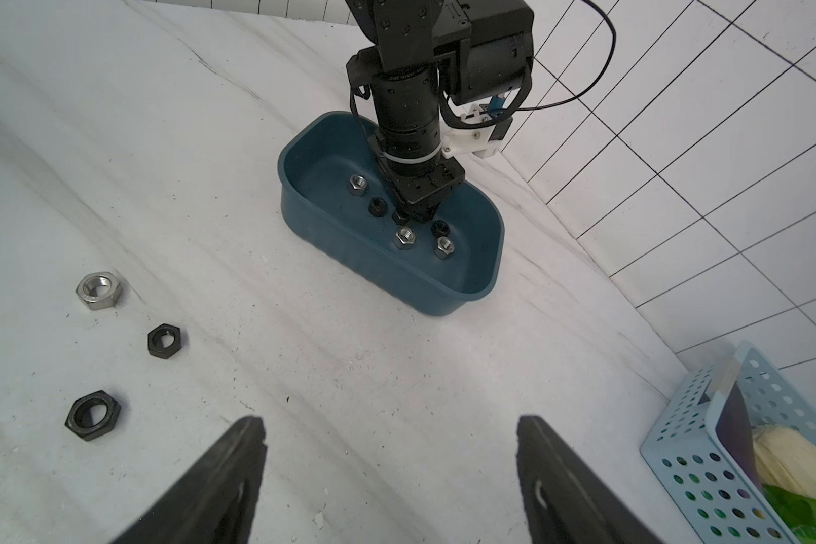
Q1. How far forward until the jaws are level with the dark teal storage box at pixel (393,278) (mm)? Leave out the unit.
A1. 226

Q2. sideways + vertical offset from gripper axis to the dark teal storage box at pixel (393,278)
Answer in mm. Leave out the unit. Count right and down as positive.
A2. [-1, 96]

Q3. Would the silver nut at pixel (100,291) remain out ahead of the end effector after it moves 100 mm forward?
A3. yes

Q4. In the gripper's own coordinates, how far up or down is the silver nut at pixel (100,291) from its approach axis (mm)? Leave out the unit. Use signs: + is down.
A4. 64

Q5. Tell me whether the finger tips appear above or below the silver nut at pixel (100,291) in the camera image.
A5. below

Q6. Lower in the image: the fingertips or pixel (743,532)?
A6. pixel (743,532)

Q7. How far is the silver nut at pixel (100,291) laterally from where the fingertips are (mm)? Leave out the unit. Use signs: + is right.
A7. -229

